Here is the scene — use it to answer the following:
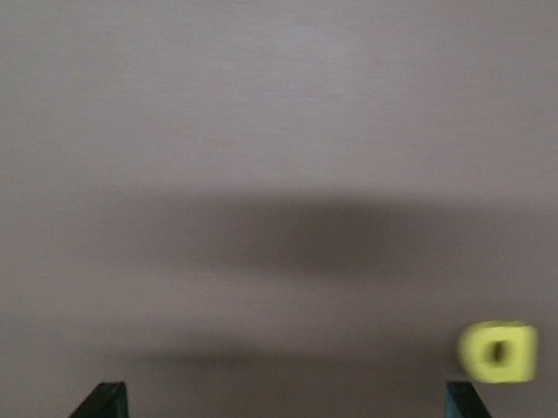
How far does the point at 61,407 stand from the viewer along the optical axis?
23.4 cm

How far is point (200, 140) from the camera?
0.22 metres

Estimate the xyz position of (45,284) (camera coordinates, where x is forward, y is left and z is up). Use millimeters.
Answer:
(227, 95, -31)

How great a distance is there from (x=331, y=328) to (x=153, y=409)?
82 mm

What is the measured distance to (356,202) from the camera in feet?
0.71

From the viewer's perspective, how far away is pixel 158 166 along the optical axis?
21.8 centimetres

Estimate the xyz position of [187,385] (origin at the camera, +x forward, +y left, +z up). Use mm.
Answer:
(229, 38, -73)

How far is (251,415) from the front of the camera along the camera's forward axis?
0.753 ft

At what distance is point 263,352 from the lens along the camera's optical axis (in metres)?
0.23

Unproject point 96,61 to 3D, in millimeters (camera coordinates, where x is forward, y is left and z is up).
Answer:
(214, 71, 58)

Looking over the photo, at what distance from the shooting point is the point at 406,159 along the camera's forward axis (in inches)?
8.34

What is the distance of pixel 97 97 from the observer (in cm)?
21.6

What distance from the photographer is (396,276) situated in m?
0.22

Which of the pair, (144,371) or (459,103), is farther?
(144,371)

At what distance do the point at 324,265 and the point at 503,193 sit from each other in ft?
0.26

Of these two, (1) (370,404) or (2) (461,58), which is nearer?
(2) (461,58)

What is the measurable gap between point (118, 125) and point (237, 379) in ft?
0.38

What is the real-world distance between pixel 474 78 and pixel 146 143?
0.436 ft

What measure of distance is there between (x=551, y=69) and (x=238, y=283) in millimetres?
152

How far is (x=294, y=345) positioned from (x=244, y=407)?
0.112 feet
